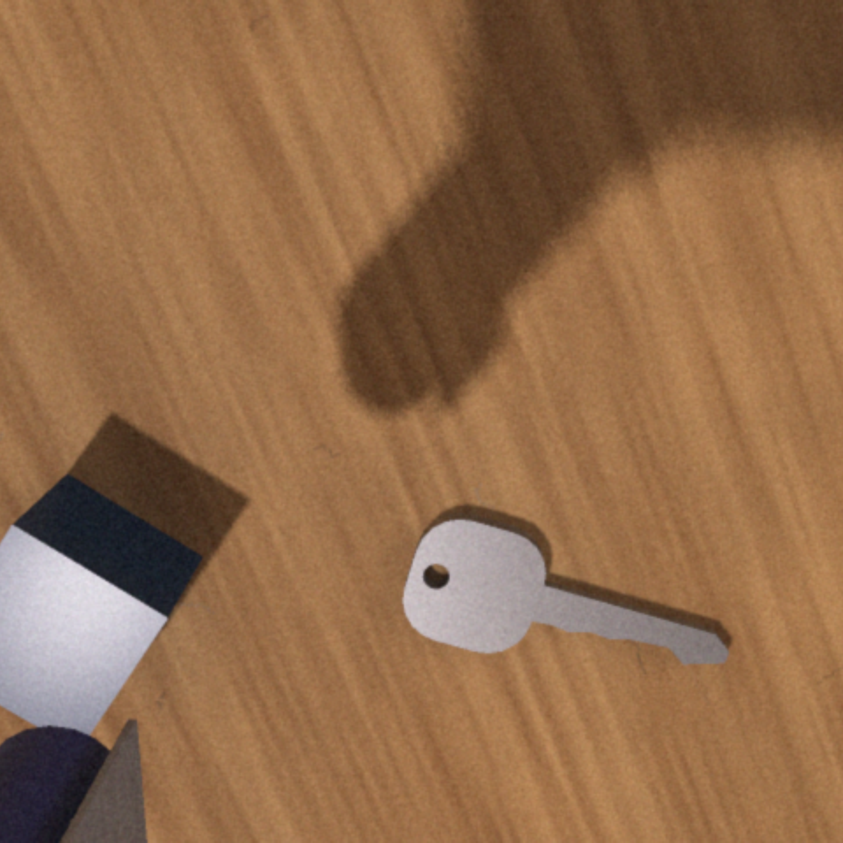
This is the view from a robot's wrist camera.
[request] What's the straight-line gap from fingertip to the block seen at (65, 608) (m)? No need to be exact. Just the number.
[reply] 0.08
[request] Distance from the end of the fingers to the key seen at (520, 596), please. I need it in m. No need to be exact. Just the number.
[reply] 0.07
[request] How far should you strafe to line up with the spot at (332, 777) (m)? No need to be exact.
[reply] left: 0.03
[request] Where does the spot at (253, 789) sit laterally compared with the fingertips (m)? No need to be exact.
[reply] left: 0.05
